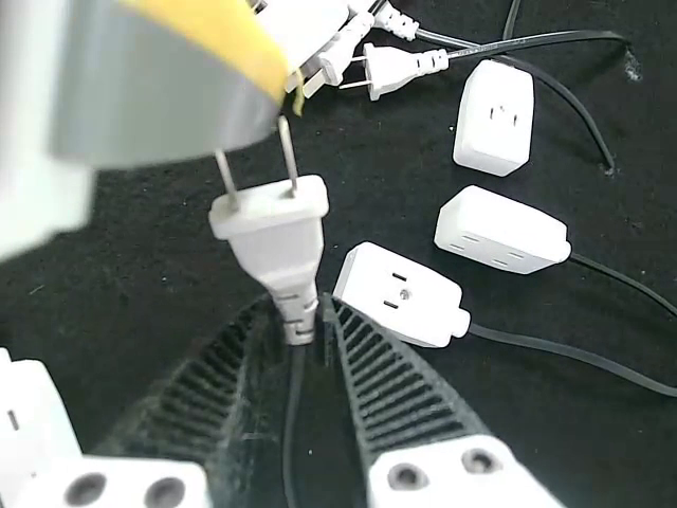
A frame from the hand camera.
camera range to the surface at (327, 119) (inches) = 8.6
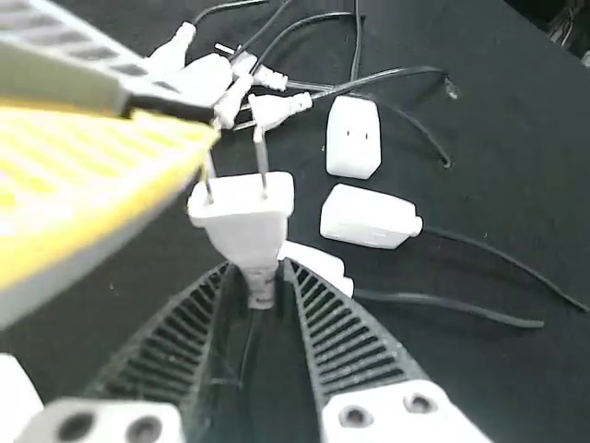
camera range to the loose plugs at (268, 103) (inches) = 10.1
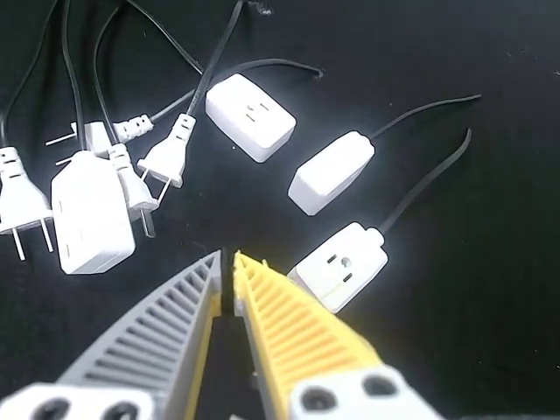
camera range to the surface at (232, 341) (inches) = 7.5
